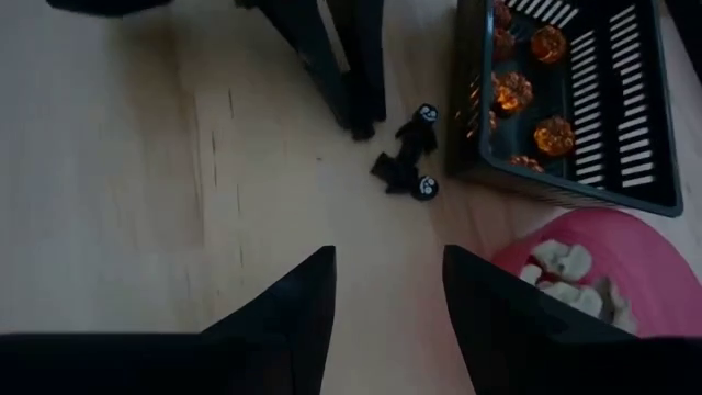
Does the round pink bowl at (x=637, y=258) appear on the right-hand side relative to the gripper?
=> yes
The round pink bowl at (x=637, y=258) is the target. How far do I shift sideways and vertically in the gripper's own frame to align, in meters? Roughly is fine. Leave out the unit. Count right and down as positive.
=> 0.14, 0.04
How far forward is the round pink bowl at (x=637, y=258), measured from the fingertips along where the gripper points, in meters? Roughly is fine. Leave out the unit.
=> 0.07
